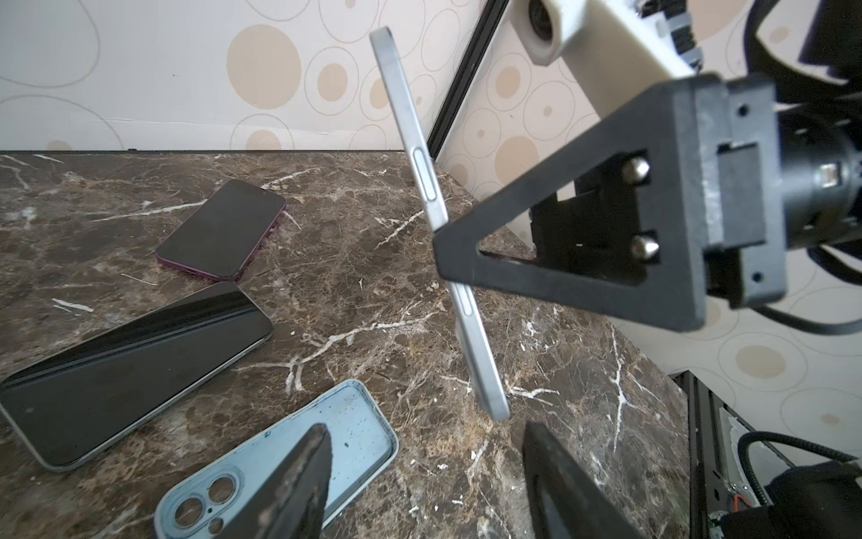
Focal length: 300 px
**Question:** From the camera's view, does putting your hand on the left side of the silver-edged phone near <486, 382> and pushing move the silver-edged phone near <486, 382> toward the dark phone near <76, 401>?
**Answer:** no

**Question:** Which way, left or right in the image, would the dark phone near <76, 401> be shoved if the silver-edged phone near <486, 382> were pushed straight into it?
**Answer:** left

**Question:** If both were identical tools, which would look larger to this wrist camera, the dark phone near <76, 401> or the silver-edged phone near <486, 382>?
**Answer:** the silver-edged phone

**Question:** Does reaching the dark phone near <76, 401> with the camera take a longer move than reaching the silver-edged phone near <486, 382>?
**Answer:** yes

